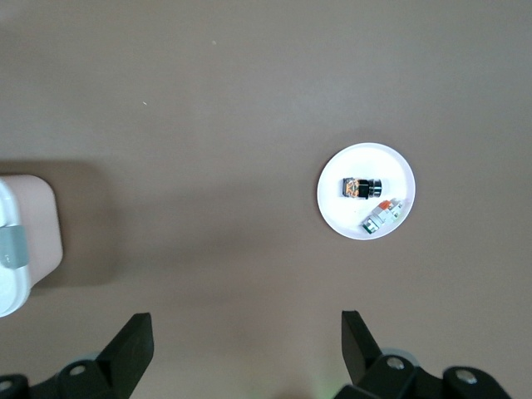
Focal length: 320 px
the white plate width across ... 18.7 cm
